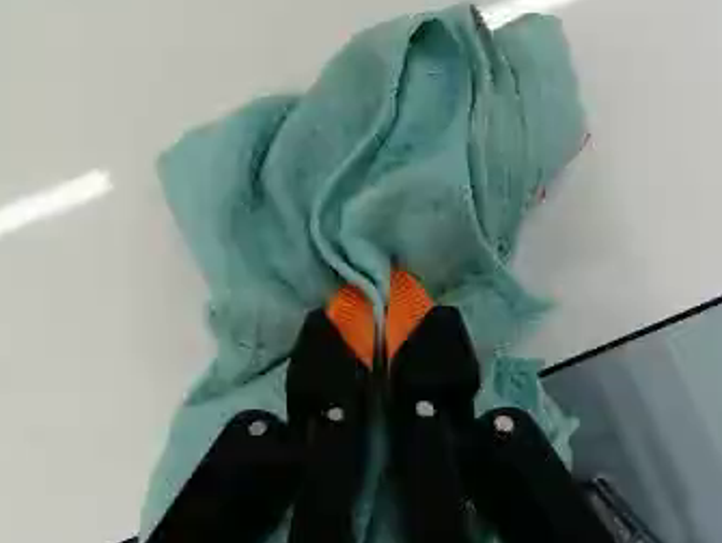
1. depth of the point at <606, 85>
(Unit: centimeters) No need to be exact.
Maybe 21 centimeters.
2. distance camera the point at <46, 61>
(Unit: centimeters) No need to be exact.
Close to 25 centimeters.
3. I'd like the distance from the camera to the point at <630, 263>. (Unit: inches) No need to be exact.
Depth: 8 inches.
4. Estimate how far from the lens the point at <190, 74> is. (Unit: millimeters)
About 240 millimeters.
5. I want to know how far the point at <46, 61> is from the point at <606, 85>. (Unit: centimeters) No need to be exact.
Looks like 27 centimeters.
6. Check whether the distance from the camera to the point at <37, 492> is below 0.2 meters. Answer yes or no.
no
